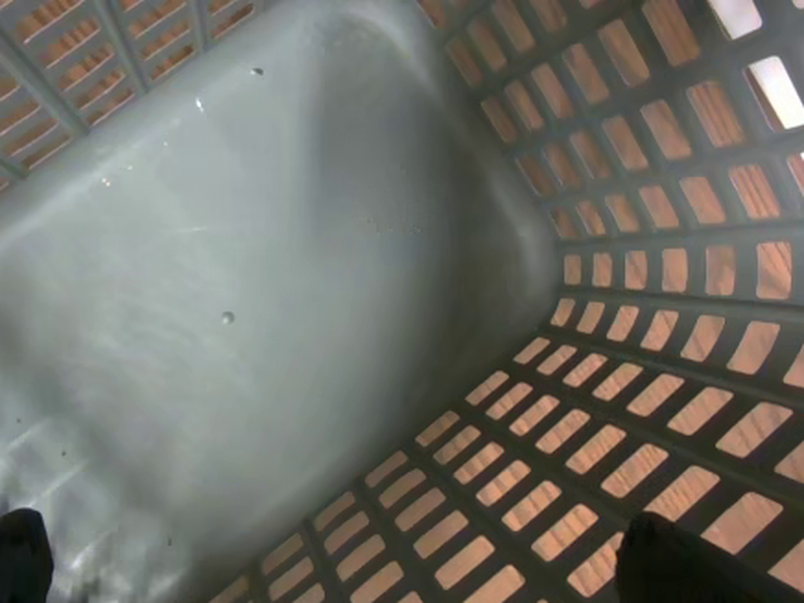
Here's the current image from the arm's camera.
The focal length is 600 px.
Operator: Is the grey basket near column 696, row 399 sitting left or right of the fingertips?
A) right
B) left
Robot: A
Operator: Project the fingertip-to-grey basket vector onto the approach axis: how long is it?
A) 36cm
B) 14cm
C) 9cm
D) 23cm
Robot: B
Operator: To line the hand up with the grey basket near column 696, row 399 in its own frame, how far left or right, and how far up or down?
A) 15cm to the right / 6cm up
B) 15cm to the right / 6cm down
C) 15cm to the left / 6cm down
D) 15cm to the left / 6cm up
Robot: B
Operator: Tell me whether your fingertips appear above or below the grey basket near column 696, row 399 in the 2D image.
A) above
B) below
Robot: B
